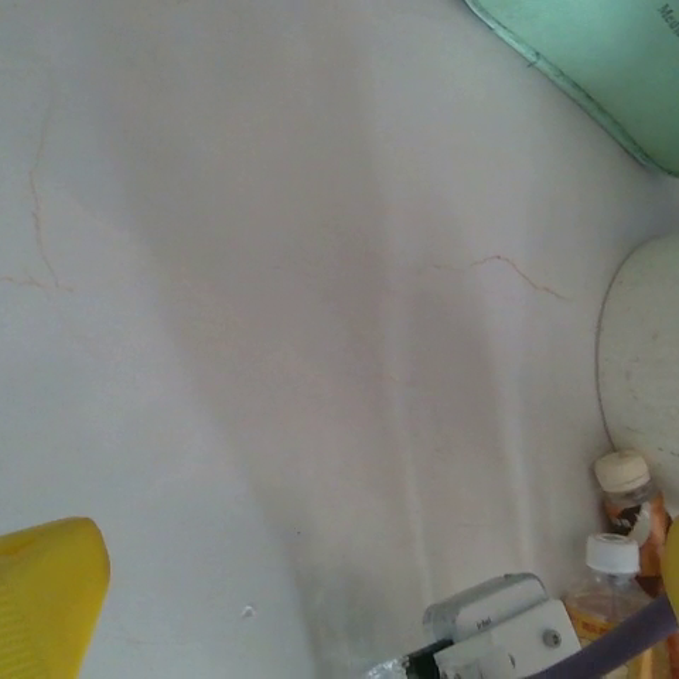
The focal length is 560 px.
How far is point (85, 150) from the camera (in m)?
0.237
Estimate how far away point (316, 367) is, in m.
0.285
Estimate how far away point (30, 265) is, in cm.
22.4
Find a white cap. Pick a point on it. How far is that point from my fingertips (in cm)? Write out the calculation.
Where the fingertips would meet: at (383, 545), depth: about 9.4 cm
White cap: at (614, 555), depth: about 33.7 cm
Forward = object depth - fingertip depth = 33.7 - 9.4 = 24.3 cm
Right of the fingertips: about 14.5 cm
Down from the fingertips: about 9.7 cm
Straight-line distance = sqrt(forward^2 + right^2 + down^2) = sqrt(24.3^2 + 14.5^2 + 9.7^2) = 29.9 cm
